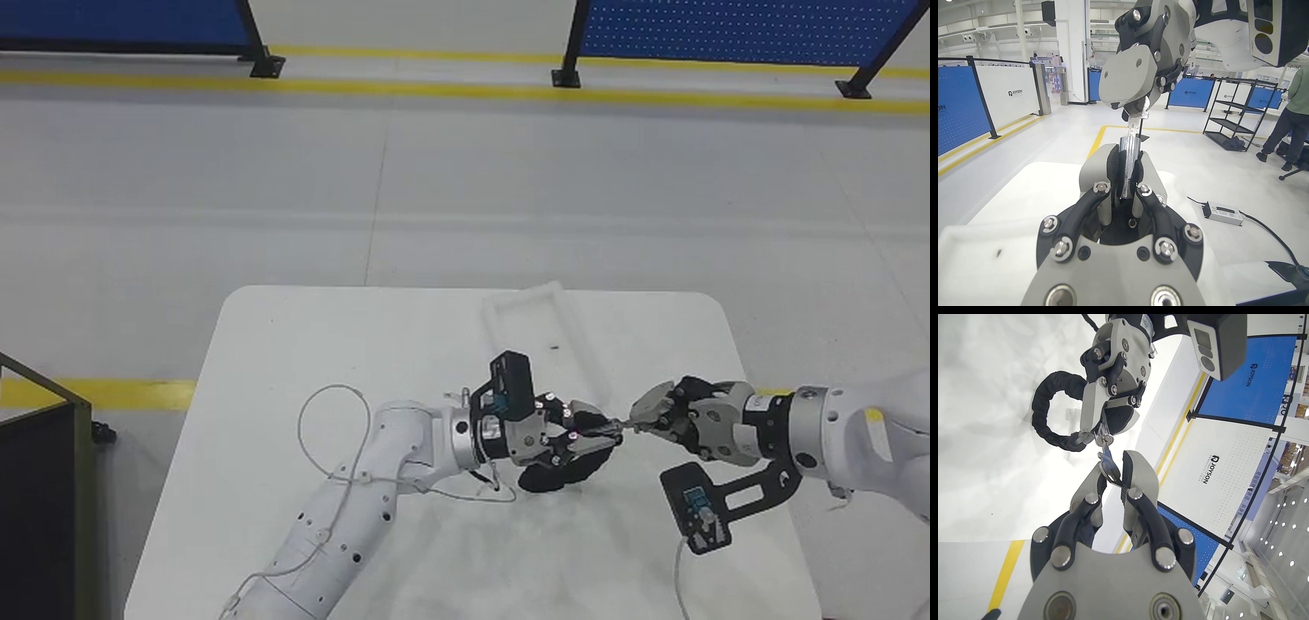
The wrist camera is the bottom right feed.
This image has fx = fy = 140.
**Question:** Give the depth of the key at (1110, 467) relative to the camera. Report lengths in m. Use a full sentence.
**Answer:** Looking through the camera, the key at (1110, 467) is about 0.11 metres away.

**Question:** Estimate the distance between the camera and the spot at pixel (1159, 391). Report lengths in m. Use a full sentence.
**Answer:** The distance between the lens and the spot at pixel (1159, 391) is 1.51 metres.

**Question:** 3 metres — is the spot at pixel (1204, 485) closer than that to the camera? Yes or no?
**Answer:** Yes.

